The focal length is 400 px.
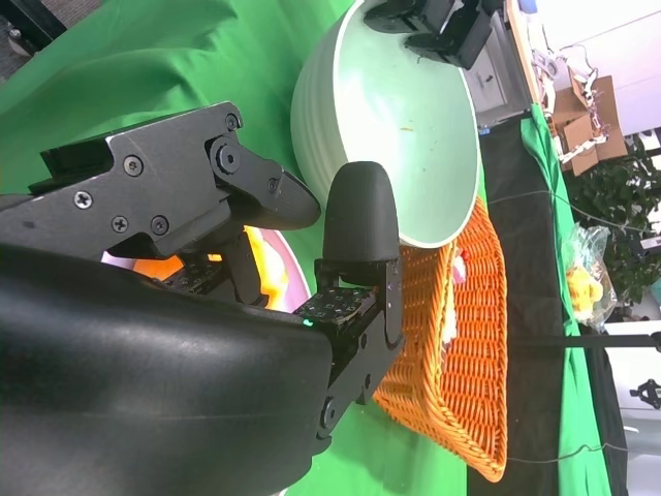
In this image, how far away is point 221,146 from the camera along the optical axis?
0.116m

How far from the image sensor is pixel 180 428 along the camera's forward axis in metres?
0.072

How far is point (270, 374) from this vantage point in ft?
0.288

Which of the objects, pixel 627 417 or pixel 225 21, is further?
pixel 627 417

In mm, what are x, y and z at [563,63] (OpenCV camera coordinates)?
(1133, -907, 1967)

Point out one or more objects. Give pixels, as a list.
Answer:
- bread (263, 269)

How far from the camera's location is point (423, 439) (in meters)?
0.423

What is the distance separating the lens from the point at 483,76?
2008 millimetres

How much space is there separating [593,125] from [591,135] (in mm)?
52

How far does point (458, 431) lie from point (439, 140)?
0.263 metres

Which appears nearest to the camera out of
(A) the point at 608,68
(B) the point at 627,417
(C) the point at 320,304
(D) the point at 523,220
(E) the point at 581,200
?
(C) the point at 320,304

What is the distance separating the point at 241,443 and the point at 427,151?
362 millimetres

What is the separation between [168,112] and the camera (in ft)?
0.785

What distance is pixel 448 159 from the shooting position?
1.281ft

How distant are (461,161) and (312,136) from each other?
0.179 m

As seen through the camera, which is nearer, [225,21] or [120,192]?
[120,192]

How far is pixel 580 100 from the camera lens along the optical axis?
1.987 meters

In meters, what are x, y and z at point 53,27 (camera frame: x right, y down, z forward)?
(-0.516, -0.404, 0.732)
